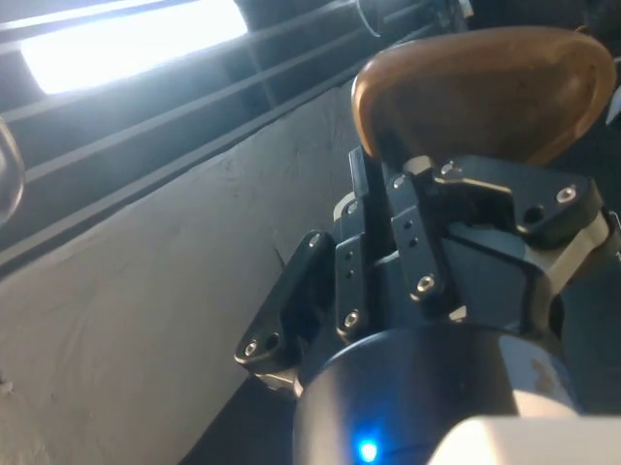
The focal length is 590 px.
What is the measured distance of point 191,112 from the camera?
7.426 feet

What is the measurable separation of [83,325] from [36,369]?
178 millimetres

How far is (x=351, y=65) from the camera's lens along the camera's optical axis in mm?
3282

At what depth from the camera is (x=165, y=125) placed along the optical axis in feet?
7.057

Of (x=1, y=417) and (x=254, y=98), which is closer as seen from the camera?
(x=1, y=417)

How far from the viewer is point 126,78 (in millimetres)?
2016

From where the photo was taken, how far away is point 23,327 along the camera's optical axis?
5.205 feet

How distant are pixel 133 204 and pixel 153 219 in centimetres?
8.4

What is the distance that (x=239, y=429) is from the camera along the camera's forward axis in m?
1.945

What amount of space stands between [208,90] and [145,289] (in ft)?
2.929

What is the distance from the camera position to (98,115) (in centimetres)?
193.7

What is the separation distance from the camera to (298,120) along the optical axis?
2.751 meters

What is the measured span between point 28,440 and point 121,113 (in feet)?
3.490

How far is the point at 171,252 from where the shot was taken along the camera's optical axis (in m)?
2.012

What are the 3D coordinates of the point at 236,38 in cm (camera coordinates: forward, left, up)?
(251.2, 32.3, 86.7)

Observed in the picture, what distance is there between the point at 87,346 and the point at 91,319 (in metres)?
0.079

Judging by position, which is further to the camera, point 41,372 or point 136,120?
point 136,120

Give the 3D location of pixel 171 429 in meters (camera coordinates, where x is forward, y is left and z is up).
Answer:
(1.892, 0.450, -0.597)

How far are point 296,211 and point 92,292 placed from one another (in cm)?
106.3

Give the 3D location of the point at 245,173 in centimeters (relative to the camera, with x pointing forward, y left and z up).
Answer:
(238.3, 26.9, 27.9)

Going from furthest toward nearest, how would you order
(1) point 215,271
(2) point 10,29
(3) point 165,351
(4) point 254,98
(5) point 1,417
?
1. (4) point 254,98
2. (1) point 215,271
3. (3) point 165,351
4. (2) point 10,29
5. (5) point 1,417

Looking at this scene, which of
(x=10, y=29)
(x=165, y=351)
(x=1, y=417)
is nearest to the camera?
(x=1, y=417)

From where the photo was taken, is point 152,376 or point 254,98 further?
point 254,98
